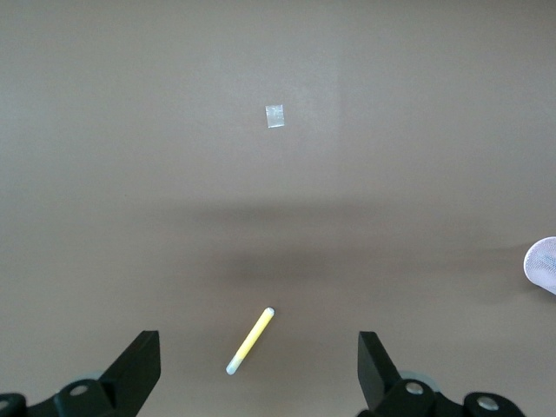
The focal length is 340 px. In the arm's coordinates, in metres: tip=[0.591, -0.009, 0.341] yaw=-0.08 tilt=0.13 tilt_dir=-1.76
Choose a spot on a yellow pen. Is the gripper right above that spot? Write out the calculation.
Yellow pen: pixel (250, 340)
Spot straight below the gripper: (277, 203)
Offset right in the picture: about -0.047 m
Offset up in the picture: about -0.218 m
Picture right, in the arm's axes = (cos(yaw), sin(yaw)) = (cos(-0.08), sin(-0.08)) = (0.997, -0.080)
Picture up, in the arm's axes = (-sin(yaw), cos(yaw)) = (0.080, 0.997)
Move = offset right * picture right + offset up * picture up = -0.047 * (0.997, -0.080) + (-0.218) * (0.080, 0.997) = (-0.064, -0.214) m
Target = tip + move = (0.591, -0.009) + (-0.064, -0.214) = (0.527, -0.223) m
Length of the move = sqrt((-0.064)^2 + (-0.214)^2) = 0.223 m
Lined up (within 0.02 m)? 0.223 >= 0.02, so no
